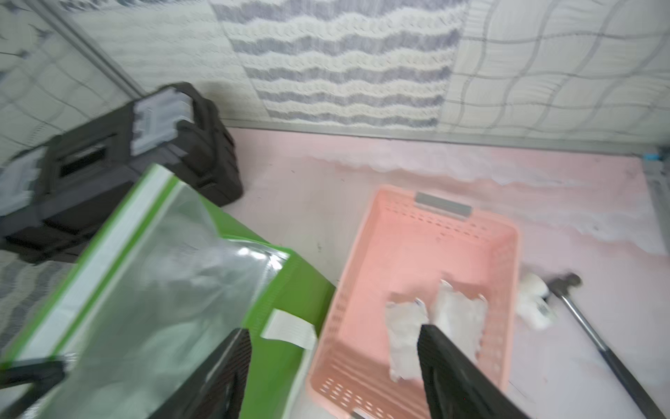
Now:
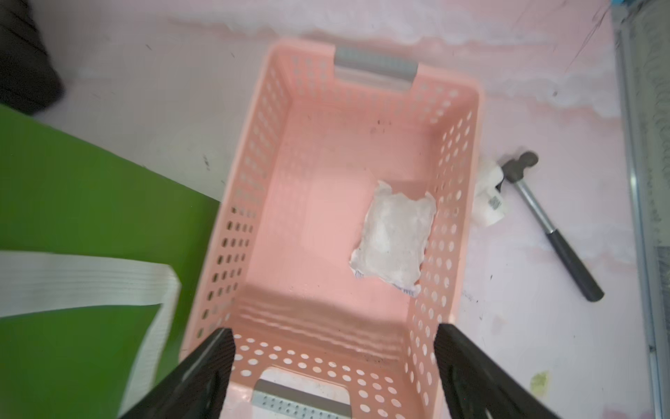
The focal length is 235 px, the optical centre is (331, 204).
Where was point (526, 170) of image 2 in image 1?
[570, 288]
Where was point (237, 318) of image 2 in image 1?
[329, 366]
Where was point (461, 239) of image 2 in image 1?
[507, 335]
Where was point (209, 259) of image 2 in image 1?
[330, 316]
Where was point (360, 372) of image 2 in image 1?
out of view
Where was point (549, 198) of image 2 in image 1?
[599, 317]
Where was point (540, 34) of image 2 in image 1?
[576, 181]
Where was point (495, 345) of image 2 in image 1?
out of view
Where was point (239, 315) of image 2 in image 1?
[330, 364]
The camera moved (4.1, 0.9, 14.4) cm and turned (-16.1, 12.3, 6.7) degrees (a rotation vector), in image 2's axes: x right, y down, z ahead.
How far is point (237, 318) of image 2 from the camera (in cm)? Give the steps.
Match in image 1: (329, 366)
Lens distortion: small, but non-square pixels can throw off triangulation
Depth: about 26.9 cm
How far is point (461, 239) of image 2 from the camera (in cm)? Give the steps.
Match in image 1: (507, 335)
Lens distortion: small, but non-square pixels can throw off triangulation
Depth: about 20.1 cm
